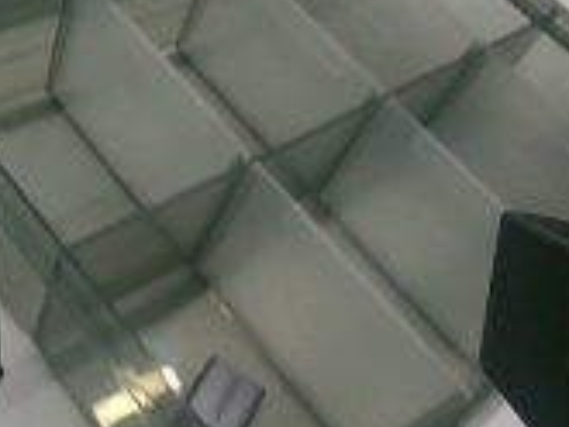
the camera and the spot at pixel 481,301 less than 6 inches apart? No
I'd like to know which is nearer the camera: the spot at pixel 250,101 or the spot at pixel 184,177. The spot at pixel 184,177
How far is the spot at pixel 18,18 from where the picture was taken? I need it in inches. 6.7 inches
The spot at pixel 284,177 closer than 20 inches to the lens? Yes
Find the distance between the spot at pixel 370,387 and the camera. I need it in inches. 6.3 inches
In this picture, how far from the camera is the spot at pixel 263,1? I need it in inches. 8.0 inches
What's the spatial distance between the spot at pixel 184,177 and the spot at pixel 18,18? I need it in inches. 2.1 inches
